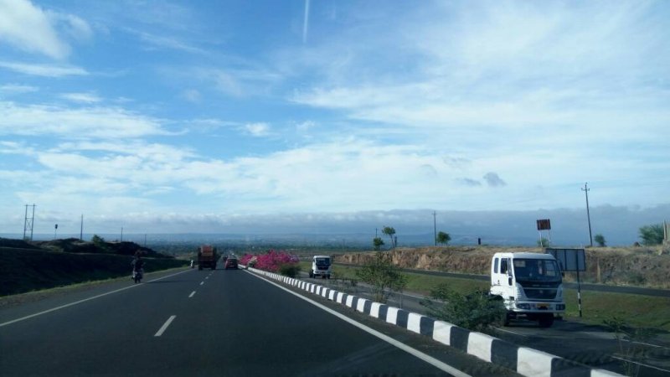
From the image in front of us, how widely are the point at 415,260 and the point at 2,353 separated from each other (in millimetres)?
70228

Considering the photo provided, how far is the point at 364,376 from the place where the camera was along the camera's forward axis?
319 inches

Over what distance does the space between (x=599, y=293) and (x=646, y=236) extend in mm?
44270

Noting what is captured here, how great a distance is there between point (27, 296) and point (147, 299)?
9828mm

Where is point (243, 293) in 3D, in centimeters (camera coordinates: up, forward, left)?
(-476, 2520, 415)

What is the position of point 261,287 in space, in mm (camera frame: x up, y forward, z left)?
(-5391, 30250, 3981)

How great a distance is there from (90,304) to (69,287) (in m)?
17.3

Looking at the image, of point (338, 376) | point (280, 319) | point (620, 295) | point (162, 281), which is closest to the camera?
point (338, 376)

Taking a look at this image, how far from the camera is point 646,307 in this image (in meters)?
23.8

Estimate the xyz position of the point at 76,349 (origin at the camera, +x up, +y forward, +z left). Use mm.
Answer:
(-2972, 10266, 4763)

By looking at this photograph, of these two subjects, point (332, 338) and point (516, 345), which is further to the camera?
point (332, 338)

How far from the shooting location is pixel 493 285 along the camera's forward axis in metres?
19.1

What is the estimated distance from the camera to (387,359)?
368 inches

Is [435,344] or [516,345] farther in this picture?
[435,344]

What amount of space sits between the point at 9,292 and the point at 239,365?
142 feet

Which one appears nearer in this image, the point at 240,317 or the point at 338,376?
the point at 338,376

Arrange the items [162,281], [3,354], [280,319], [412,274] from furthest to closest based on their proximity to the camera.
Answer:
[412,274] → [162,281] → [280,319] → [3,354]

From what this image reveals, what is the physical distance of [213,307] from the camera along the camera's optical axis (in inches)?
717

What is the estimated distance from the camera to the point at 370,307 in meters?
16.4

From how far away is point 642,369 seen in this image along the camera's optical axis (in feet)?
31.0

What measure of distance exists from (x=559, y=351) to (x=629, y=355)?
55.5 inches

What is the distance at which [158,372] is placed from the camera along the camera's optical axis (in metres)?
8.34

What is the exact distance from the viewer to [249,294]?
971 inches
